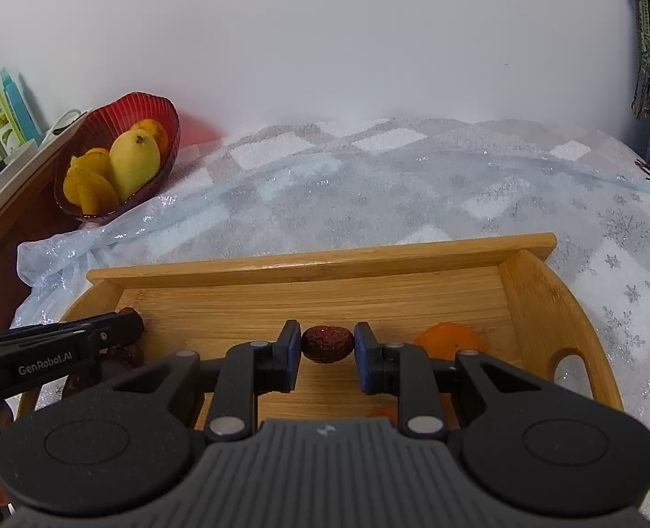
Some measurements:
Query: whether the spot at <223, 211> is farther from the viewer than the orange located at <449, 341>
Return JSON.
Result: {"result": true}
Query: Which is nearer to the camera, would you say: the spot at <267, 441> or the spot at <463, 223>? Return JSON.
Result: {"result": "spot at <267, 441>"}
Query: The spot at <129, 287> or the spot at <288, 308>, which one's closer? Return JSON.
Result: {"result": "spot at <288, 308>"}
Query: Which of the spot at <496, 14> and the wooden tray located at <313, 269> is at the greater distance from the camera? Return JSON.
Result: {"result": "spot at <496, 14>"}
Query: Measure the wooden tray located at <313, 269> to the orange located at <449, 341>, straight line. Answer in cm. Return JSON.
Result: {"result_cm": 10.6}
